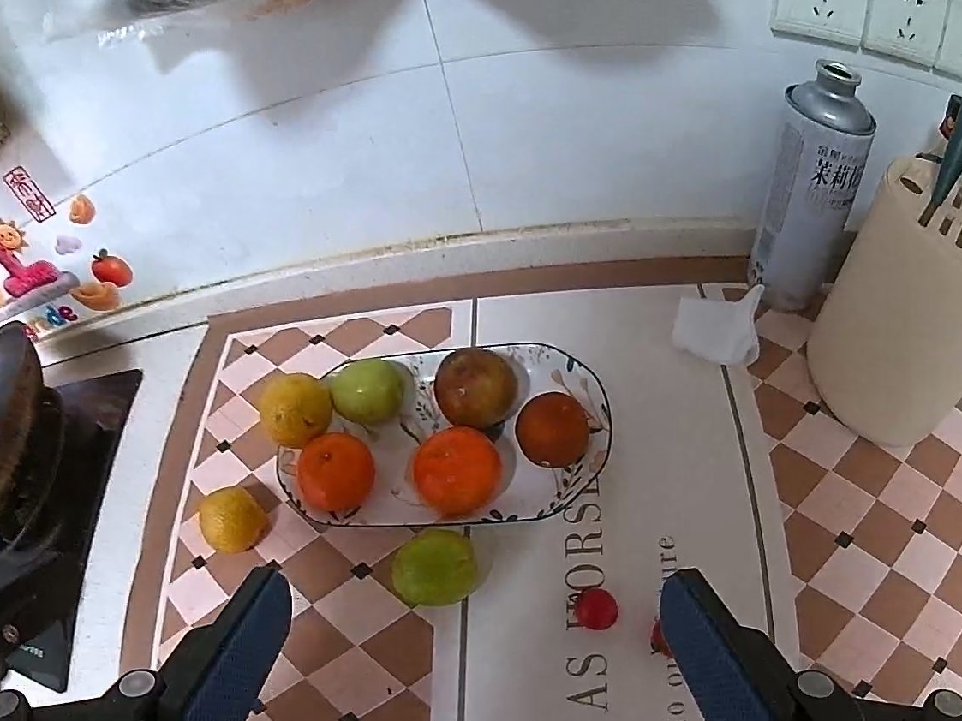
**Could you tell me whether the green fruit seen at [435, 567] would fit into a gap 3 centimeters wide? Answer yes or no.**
No.

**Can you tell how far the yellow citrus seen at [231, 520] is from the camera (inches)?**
It's 15.6 inches away.

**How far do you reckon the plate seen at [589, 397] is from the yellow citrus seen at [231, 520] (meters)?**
My estimate is 0.306 meters.

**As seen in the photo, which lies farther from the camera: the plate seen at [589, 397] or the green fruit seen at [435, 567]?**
It would be the plate.

